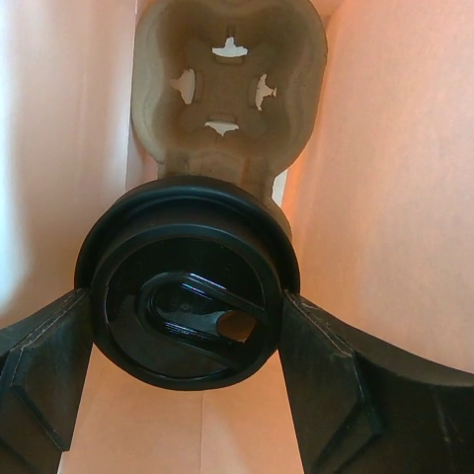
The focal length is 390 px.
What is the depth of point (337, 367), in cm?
8.9
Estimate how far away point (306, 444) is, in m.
0.111
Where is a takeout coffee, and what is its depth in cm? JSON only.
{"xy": [186, 297], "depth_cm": 13.9}
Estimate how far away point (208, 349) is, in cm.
14.2
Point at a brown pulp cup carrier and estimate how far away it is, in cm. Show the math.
Pixel: (227, 89)
Edge pixels: (131, 96), (316, 108)
Size in pixels = sqrt((316 - 131)^2 + (108 - 96)^2) = 185 px
Real size: about 9.8 cm
Depth = focal length * real size / size in pixels = 390 * 9.8 / 185 = 20.7 cm
